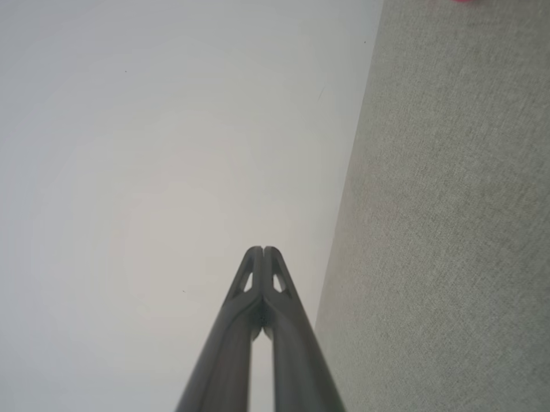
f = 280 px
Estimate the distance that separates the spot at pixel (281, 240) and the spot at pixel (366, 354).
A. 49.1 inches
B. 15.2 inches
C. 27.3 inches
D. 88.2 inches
B
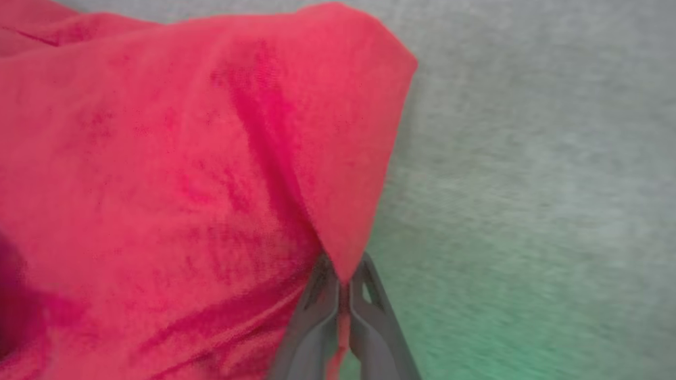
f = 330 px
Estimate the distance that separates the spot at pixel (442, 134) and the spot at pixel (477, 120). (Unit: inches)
0.5 inches
